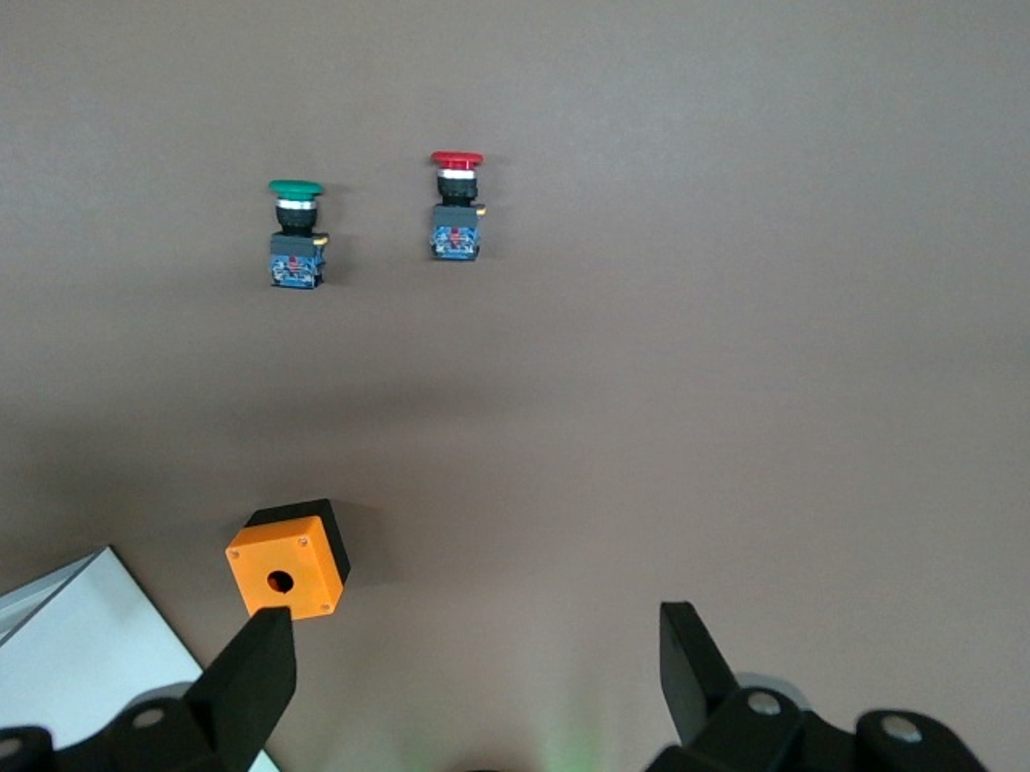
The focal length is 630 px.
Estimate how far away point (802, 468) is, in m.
0.562
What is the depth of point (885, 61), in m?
0.460
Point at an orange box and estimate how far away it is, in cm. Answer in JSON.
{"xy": [280, 562], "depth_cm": 51.2}
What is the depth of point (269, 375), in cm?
52.8
